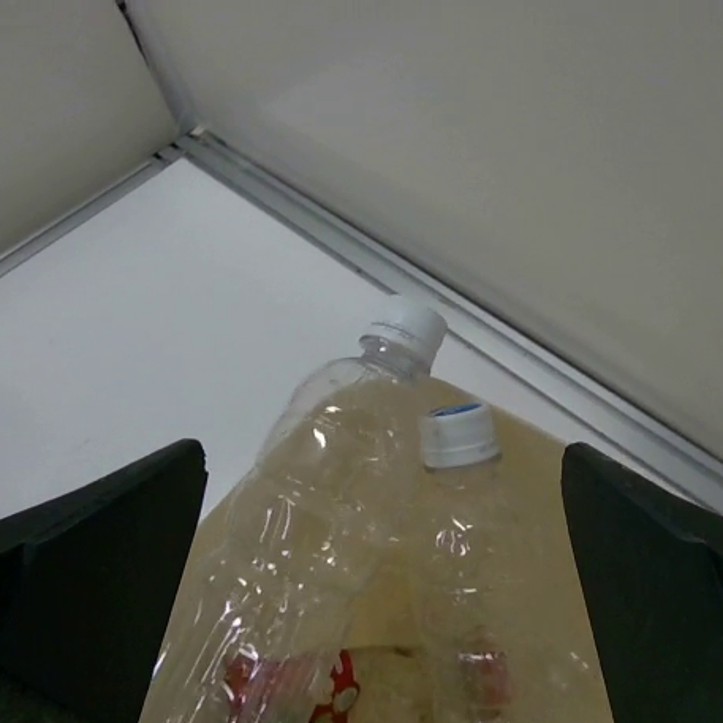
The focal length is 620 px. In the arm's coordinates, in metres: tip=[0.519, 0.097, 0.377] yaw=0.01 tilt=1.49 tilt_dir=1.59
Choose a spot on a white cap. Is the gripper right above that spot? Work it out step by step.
White cap: at (459, 434)
Going straight down, the gripper lands at: (454, 692)
Error right in the image ≈ 0.018 m
Error up in the image ≈ 0.056 m
Image right, in the arm's axes = (cos(yaw), sin(yaw)) = (cos(0.01), sin(0.01)) = (1.000, 0.010)
Image up, in the arm's axes = (-sin(yaw), cos(yaw)) = (-0.010, 1.000)
Move = error right × image right + error up × image up = 0.018 × (1.000, 0.010) + 0.056 × (-0.010, 1.000) = (0.017, 0.056) m
Goal = tip + move = (0.519, 0.097) + (0.017, 0.056) = (0.536, 0.153) m
Distance to move = √(0.017² + 0.056²) = 0.059 m
Lined up (within 0.02 m)? 0.059 ≥ 0.02, so no
